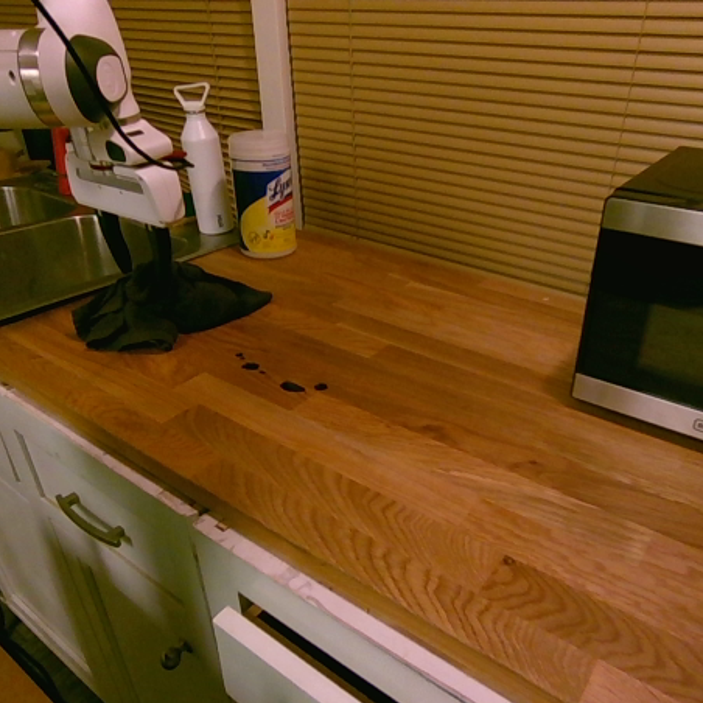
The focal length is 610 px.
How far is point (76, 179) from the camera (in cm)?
83.5
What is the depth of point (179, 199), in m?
0.772
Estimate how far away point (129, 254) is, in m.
0.893
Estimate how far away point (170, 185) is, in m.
0.758
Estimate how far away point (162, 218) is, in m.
0.761
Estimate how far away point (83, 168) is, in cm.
81.8
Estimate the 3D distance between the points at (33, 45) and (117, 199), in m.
0.211
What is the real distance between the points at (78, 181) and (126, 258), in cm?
11.8
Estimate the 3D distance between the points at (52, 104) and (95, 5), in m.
0.139
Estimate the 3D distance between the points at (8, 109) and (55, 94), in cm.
5.7
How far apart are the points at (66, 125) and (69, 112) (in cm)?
2.7
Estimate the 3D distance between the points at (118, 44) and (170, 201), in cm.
18.1
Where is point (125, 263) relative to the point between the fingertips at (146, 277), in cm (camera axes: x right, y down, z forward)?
-3.5, -2.2, 1.0
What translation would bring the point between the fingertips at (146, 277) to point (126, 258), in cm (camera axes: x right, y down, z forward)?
-3.3, -2.9, 1.0
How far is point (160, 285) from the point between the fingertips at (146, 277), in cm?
4.9
